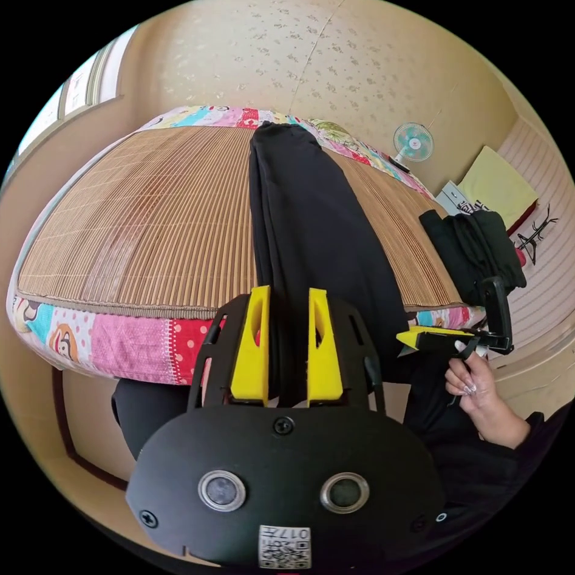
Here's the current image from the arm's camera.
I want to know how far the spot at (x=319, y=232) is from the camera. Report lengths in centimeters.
32.5 centimeters.

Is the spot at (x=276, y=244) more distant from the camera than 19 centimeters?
Yes.

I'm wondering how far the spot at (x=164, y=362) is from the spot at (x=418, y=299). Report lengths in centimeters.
53.8 centimeters.

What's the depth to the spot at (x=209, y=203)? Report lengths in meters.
0.330 meters.

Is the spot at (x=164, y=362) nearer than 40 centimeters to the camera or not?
Yes.

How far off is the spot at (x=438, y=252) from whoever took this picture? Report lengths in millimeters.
564 millimeters.

